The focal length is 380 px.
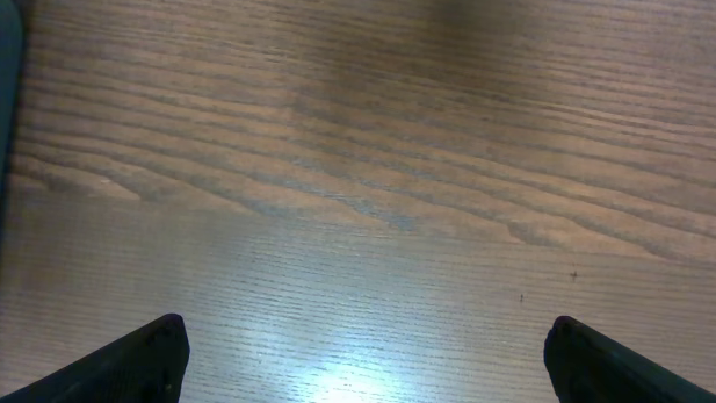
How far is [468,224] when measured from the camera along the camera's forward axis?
0.803ft

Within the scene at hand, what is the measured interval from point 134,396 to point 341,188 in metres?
0.176

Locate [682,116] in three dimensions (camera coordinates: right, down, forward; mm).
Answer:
(214, -56, 242)

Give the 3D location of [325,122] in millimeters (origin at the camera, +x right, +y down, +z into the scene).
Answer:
(-21, -51, 243)

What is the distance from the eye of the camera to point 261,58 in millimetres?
241

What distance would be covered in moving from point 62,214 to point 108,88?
0.284 feet

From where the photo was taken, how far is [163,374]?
8.9 centimetres

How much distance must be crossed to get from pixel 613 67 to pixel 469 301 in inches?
7.06

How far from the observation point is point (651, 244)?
0.804ft

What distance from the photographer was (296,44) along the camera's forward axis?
241 mm

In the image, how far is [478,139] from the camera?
24.3cm

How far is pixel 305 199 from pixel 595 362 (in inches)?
7.55

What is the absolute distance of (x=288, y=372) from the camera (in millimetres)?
249

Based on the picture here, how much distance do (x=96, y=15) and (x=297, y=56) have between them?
0.427ft

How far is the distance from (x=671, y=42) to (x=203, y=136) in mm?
310

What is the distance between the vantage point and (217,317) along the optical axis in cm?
24.8

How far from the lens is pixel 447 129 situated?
0.243 metres

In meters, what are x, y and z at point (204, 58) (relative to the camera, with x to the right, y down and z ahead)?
(-0.098, -0.091, 0.242)
